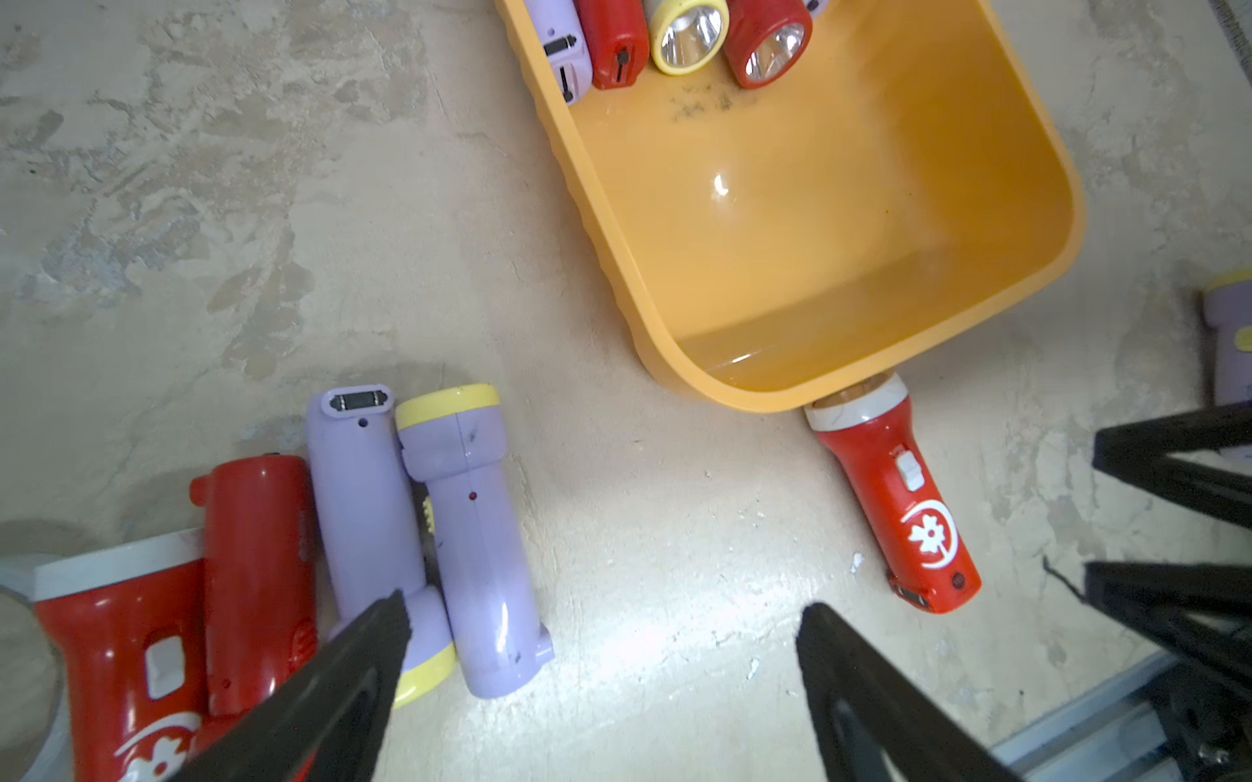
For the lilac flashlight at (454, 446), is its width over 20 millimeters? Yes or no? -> Yes.
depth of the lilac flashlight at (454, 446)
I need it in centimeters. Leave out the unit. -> 17.8
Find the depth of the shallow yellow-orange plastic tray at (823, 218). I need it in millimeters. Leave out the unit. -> 276
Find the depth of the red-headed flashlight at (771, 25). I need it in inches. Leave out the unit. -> 9.7
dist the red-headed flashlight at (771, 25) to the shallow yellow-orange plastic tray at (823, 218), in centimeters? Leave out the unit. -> 10.6
